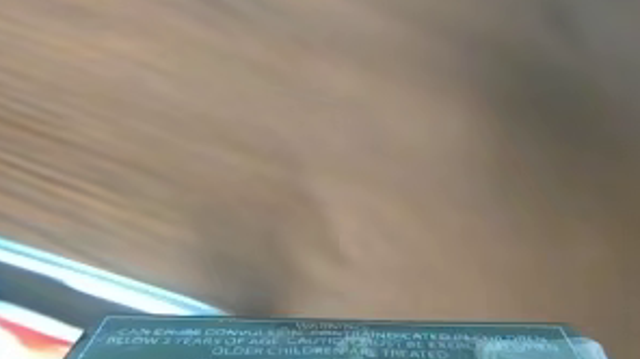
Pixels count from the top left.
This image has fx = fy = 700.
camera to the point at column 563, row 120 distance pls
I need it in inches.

14.8 inches or so.

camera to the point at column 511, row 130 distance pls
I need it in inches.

14.7 inches or so.

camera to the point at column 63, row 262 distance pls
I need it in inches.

13.8 inches or so.

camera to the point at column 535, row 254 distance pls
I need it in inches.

14.3 inches or so.

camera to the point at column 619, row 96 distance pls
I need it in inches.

15.0 inches or so.

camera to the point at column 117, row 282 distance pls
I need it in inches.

13.8 inches or so.

